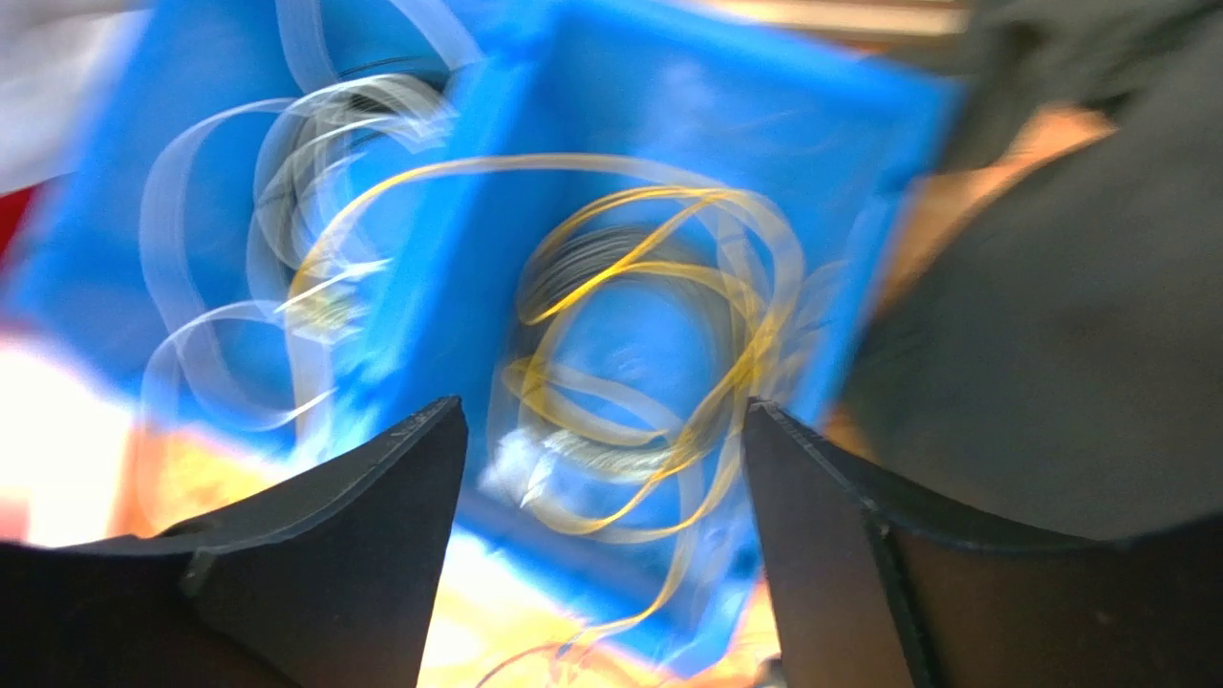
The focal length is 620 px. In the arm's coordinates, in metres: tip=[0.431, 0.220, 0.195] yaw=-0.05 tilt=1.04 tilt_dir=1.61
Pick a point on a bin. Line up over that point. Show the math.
Bin: pixel (704, 116)
Where the gripper would land: (655, 424)
Offset right in the image ≈ 0.029 m
Offset up in the image ≈ 0.129 m
Image right, in the arm's axes = (cos(yaw), sin(yaw)) = (cos(-0.05), sin(-0.05)) = (0.999, -0.050)
Image up, in the arm's axes = (-sin(yaw), cos(yaw)) = (0.050, 0.999)
Move = offset right × image right + offset up × image up = 0.029 × (0.999, -0.050) + 0.129 × (0.050, 0.999) = (0.035, 0.127) m
Target = tip + move = (0.431, 0.220) + (0.035, 0.127) = (0.466, 0.347) m
Length of the move = √(0.035² + 0.127²) = 0.132 m
Already lined up (within 0.02 m)? 0.132 ≥ 0.02, so no
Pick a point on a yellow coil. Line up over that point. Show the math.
Yellow coil: pixel (632, 193)
Where the gripper would land: (655, 424)
Offset right in the image ≈ -0.009 m
Offset up in the image ≈ 0.120 m
Image right, in the arm's axes = (cos(yaw), sin(yaw)) = (cos(-0.05), sin(-0.05)) = (0.999, -0.050)
Image up, in the arm's axes = (-sin(yaw), cos(yaw)) = (0.050, 0.999)
Move = offset right × image right + offset up × image up = -0.009 × (0.999, -0.050) + 0.120 × (0.050, 0.999) = (-0.003, 0.120) m
Target = tip + move = (0.431, 0.220) + (-0.003, 0.120) = (0.428, 0.340) m
Length of the move = √((-0.003)² + 0.120²) = 0.120 m
Already lined up (within 0.02 m)? 0.120 ≥ 0.02, so no
